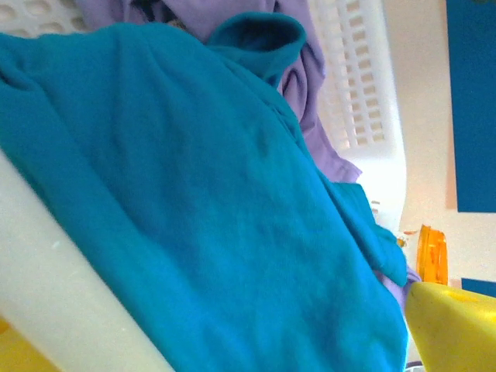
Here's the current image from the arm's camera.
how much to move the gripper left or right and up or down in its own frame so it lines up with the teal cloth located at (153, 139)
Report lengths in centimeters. 3.3 centimeters to the left, 4.2 centimeters up
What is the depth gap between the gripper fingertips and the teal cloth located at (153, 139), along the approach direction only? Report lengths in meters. 0.028 meters
